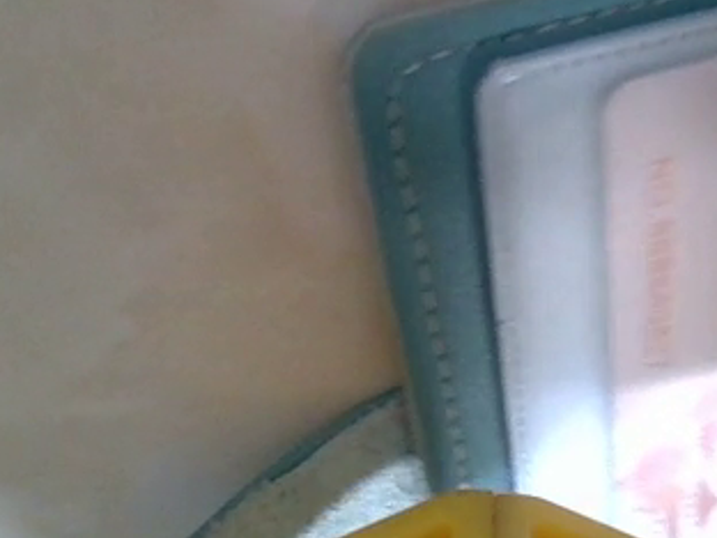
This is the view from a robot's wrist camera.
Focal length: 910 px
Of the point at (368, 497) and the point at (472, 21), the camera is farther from the point at (368, 497).
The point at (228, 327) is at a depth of 9.1 cm.
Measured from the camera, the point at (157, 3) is 7.3 cm away.
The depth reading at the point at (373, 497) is 10.0 cm.
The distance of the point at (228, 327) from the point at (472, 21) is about 3.7 cm.
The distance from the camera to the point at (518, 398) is 9.6 cm.
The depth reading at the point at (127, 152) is 7.9 cm.
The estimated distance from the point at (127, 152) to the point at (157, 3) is 1.3 cm.
